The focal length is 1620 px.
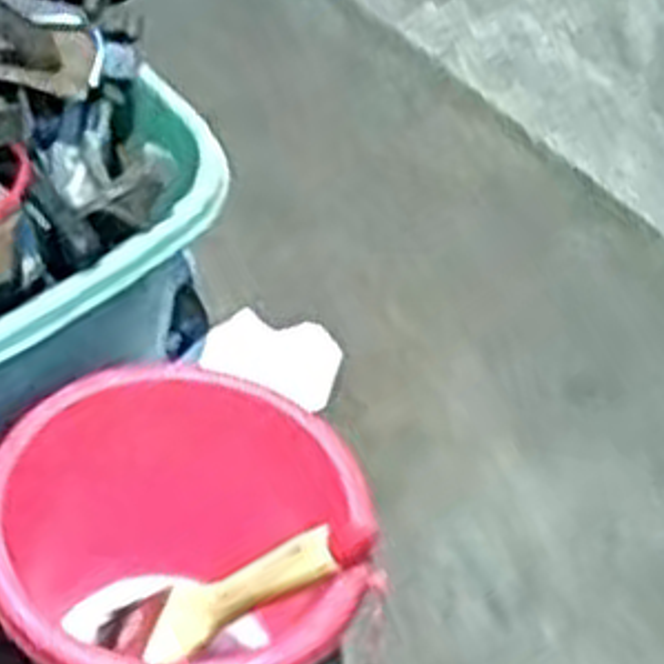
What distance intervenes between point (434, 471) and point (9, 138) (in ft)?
0.927

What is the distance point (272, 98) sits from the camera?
1.035 meters

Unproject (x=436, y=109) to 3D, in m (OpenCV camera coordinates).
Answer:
(0.069, -0.146, 1.063)

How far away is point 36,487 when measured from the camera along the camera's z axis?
2.253 feet

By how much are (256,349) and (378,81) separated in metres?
0.283

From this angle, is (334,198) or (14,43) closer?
(14,43)

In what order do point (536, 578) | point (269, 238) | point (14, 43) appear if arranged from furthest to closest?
1. point (269, 238)
2. point (536, 578)
3. point (14, 43)

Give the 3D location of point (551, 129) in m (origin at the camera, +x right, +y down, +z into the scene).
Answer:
(0.144, -0.133, 1.067)

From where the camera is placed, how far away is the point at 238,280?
900 mm

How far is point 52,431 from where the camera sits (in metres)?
0.676

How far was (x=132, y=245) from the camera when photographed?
693 millimetres

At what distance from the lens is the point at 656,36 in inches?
46.94

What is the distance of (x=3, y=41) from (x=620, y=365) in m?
0.391

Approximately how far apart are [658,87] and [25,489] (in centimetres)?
62.0

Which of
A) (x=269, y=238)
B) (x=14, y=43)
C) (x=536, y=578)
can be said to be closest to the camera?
(x=14, y=43)

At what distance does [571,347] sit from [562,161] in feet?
0.555

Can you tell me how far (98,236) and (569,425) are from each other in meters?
0.300

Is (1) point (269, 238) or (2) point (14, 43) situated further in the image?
(1) point (269, 238)

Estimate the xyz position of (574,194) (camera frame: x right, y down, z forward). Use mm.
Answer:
(150, -86, 1012)

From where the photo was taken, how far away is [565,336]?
91.3 cm

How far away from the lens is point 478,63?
3.659 ft

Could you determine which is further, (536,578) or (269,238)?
(269,238)

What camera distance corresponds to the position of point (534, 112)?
108.7cm
